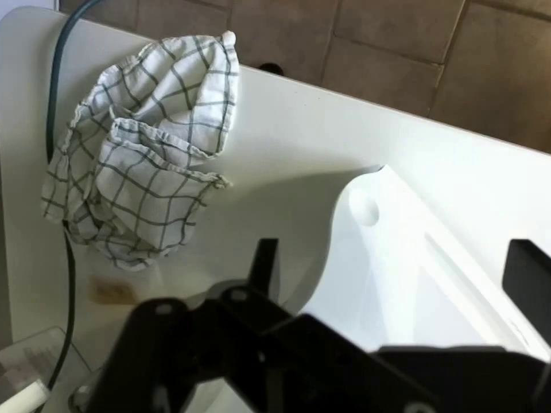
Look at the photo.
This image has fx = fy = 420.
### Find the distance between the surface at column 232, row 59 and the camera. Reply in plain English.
Approximately 19.2 inches.

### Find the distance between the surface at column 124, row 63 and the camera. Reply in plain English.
Approximately 20.9 inches.

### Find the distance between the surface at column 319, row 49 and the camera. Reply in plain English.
Approximately 46.1 inches.

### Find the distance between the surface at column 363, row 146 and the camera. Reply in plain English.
Approximately 18.4 inches.

